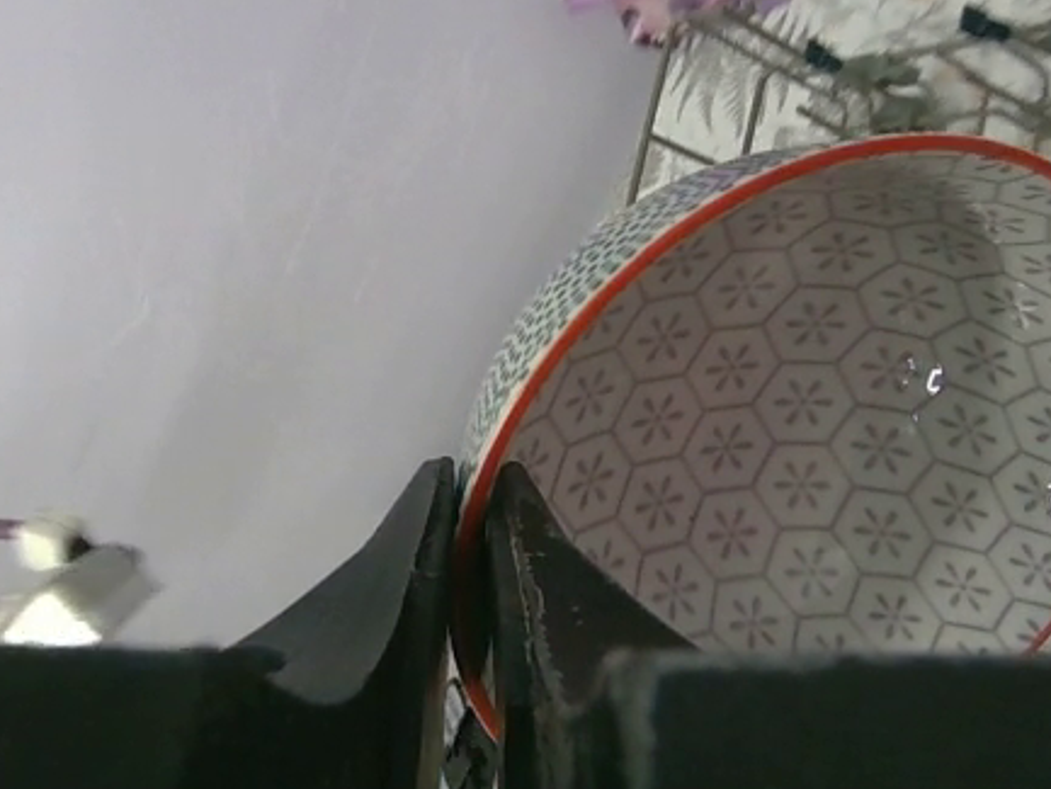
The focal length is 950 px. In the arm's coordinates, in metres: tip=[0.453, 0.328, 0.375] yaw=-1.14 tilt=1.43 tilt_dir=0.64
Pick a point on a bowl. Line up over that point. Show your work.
Bowl: at (828, 394)
Spot straight below the gripper: (642, 486)
Gap right in the image ≈ 0.020 m
Gap up in the image ≈ 0.017 m
Image right, in the arm's axes = (cos(yaw), sin(yaw)) = (cos(-1.14), sin(-1.14)) = (0.418, -0.909)
Image up, in the arm's axes = (-sin(yaw), cos(yaw)) = (0.909, 0.418)
Move = gap right × image right + gap up × image up = 0.020 × (0.418, -0.909) + 0.017 × (0.909, 0.418) = (0.024, -0.011) m
Goal = tip + move = (0.453, 0.328) + (0.024, -0.011) = (0.477, 0.317) m
Distance to move = √(0.024² + (-0.011)²) = 0.026 m
Lined up already (within 0.02 m)? 0.026 ≥ 0.02, so no
